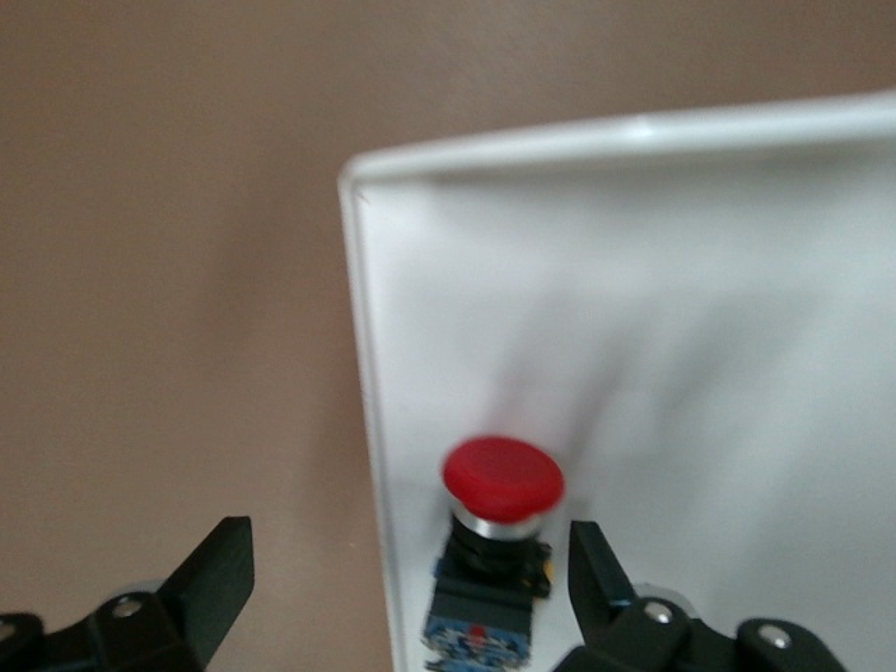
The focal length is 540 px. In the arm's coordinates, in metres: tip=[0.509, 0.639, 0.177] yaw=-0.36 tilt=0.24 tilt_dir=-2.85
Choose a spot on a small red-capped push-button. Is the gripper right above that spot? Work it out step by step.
Small red-capped push-button: at (500, 521)
Going straight down, the gripper lands at: (441, 471)
Offset right in the picture ≈ 0.025 m
Offset up in the picture ≈ -0.003 m
Picture right, in the arm's axes = (cos(yaw), sin(yaw)) = (cos(-0.36), sin(-0.36)) = (0.936, -0.352)
Picture up, in the arm's axes = (-sin(yaw), cos(yaw)) = (0.352, 0.936)
Move = offset right · picture right + offset up · picture up = 0.025 · (0.936, -0.352) + (-0.003) · (0.352, 0.936) = (0.022, -0.012) m
New position = tip + move = (0.509, 0.639) + (0.022, -0.012) = (0.531, 0.627) m
Distance to move = √(0.022² + (-0.012)²) = 0.025 m
Lined up (within 0.02 m)? 0.025 ≥ 0.02, so no
